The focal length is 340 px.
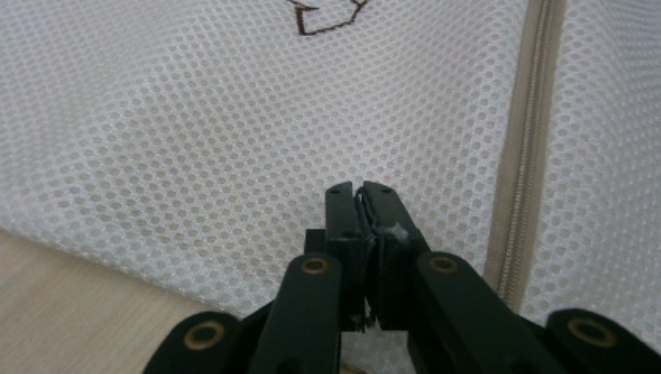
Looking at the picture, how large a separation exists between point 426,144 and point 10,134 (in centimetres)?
17.4

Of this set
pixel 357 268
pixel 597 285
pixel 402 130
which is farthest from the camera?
pixel 402 130

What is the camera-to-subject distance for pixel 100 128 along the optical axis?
14.3 cm

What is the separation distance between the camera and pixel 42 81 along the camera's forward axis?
0.16 m

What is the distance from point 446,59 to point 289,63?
0.08 metres

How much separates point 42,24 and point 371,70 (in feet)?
0.55

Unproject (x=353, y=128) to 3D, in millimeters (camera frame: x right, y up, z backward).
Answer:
(10, 27, -157)

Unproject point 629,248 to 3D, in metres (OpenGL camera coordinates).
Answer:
(0.116, -0.024, -0.130)

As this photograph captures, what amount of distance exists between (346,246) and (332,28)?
14.0 centimetres

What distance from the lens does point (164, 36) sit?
6.46 inches

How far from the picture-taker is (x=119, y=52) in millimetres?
165

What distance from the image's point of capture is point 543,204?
0.430ft

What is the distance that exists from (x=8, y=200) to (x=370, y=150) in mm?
136

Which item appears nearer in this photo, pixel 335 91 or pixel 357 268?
pixel 357 268

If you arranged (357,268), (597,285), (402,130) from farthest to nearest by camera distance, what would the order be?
(402,130)
(597,285)
(357,268)

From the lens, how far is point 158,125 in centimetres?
14.7

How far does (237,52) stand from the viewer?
16.7 centimetres

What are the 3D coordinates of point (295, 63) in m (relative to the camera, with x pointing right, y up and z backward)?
(-0.018, 0.063, -0.171)

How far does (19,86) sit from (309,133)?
138mm

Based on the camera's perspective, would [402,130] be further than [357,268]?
Yes

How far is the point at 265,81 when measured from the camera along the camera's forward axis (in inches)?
6.50

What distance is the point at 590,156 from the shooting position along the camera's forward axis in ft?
0.46
